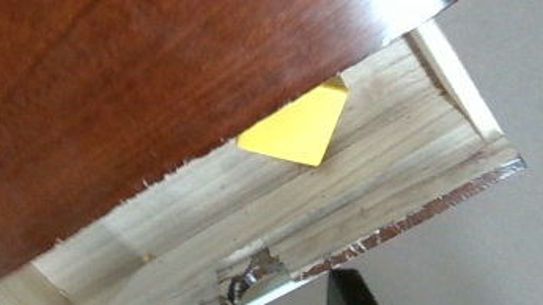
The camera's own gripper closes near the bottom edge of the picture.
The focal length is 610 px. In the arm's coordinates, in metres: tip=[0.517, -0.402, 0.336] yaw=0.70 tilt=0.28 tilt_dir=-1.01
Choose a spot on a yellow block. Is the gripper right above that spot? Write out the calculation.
Yellow block: pixel (295, 134)
Spot straight below the gripper: (174, 103)
Error right in the image ≈ 0.063 m
Error up in the image ≈ -0.035 m
Image right, in the arm's axes = (cos(yaw), sin(yaw)) = (cos(0.70), sin(0.70)) = (0.765, 0.644)
Image up, in the arm's axes = (-sin(yaw), cos(yaw)) = (-0.644, 0.765)
Move = error right · image right + error up · image up = 0.063 · (0.765, 0.644) + (-0.035) · (-0.644, 0.765) = (0.071, 0.014) m
Goal = tip + move = (0.517, -0.402) + (0.071, 0.014) = (0.588, -0.388) m
Length of the move = √(0.071² + 0.014²) = 0.072 m
Lined up (within 0.02 m)? 0.072 ≥ 0.02, so no
